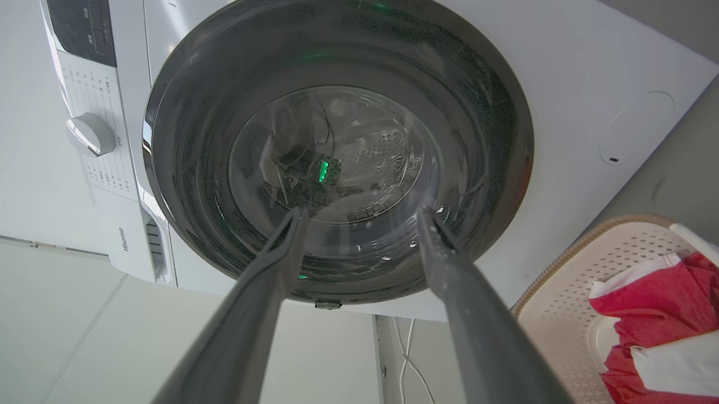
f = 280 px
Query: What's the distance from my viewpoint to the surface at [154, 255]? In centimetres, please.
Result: 49.0 cm
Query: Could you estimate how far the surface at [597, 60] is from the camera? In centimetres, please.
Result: 34.0 cm
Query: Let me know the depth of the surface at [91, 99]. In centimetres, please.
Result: 34.7 cm
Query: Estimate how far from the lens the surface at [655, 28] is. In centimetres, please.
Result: 32.7 cm
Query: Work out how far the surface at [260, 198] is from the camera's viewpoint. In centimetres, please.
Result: 42.8 cm
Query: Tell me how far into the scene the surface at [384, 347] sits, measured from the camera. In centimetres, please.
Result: 136.5 cm
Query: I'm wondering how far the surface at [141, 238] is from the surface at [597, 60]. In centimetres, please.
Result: 72.4 cm
